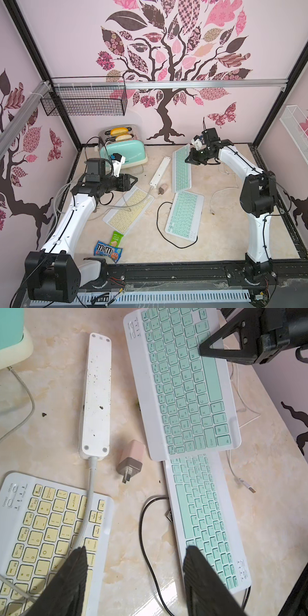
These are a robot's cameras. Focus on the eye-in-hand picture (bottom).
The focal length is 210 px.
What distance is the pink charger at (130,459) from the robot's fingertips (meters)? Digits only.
0.22
